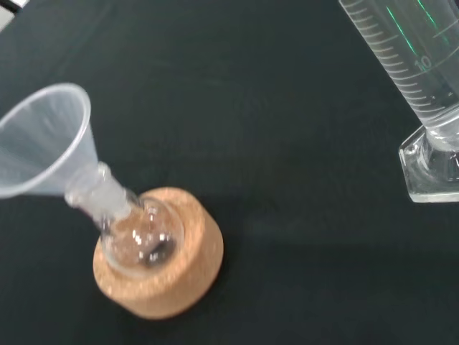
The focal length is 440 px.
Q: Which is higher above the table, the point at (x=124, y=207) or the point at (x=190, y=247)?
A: the point at (x=124, y=207)
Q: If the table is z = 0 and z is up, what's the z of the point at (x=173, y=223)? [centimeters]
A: 3.6 centimetres
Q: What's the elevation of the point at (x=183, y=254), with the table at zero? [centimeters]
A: 2.9 centimetres
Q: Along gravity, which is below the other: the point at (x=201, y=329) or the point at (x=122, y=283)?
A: the point at (x=201, y=329)
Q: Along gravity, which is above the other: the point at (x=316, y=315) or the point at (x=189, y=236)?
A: the point at (x=189, y=236)
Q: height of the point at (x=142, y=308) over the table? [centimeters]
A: 1.6 centimetres
